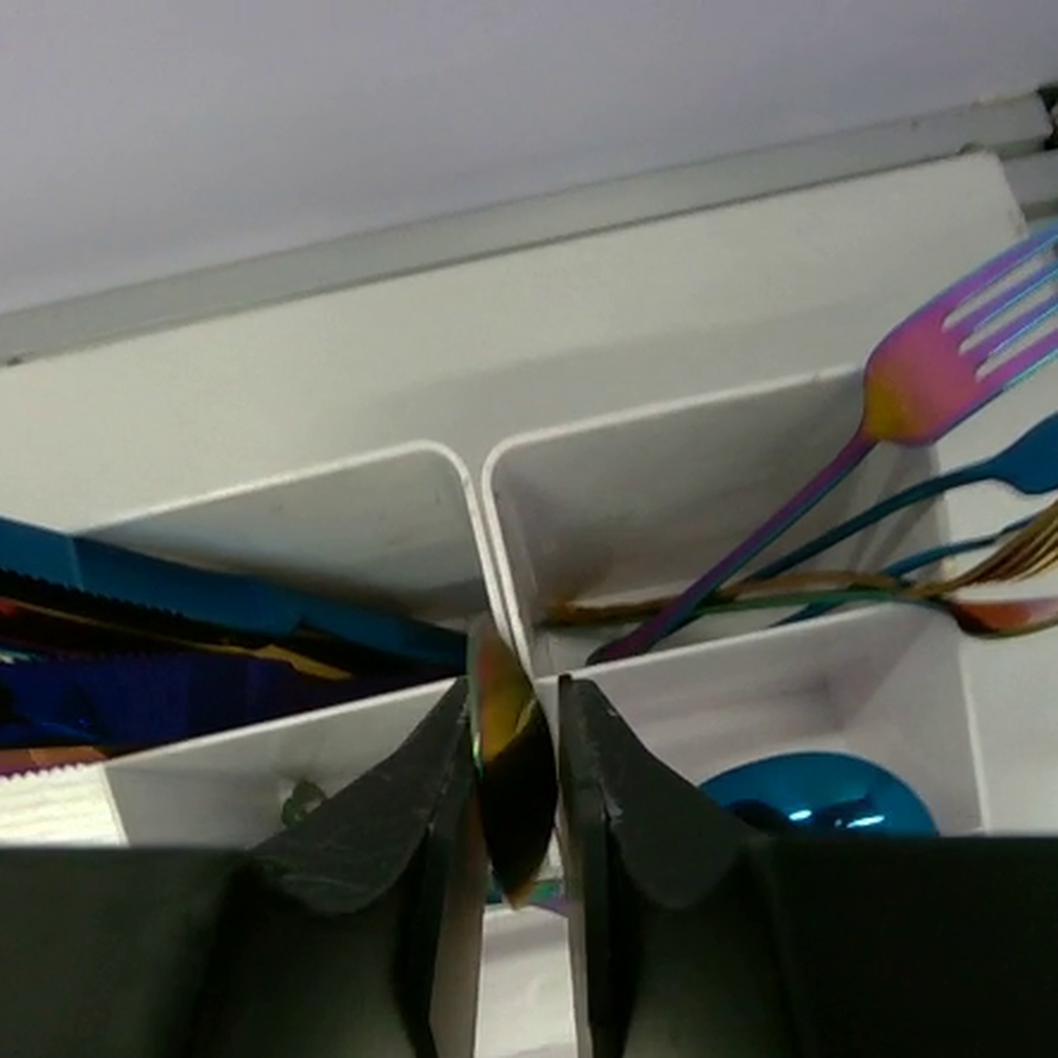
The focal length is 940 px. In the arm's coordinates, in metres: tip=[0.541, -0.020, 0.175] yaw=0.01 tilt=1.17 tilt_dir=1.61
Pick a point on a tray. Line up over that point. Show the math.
Tray: pixel (376, 509)
Spot straight below the gripper: (522, 697)
Gap right in the picture ≈ -0.037 m
Gap up in the picture ≈ 0.054 m
Picture right, in the arm's axes = (cos(yaw), sin(yaw)) = (cos(0.01), sin(0.01)) = (1.000, 0.010)
Picture up, in the arm's axes = (-sin(yaw), cos(yaw)) = (-0.010, 1.000)
Move = gap right × picture right + gap up × picture up = -0.037 × (1.000, 0.010) + 0.054 × (-0.010, 1.000) = (-0.038, 0.054) m
New position = tip + move = (0.541, -0.020) + (-0.038, 0.054) = (0.503, 0.034) m
Distance to move = √((-0.038)² + 0.054²) = 0.066 m
Lined up already (within 0.02 m)? 0.066 ≥ 0.02, so no
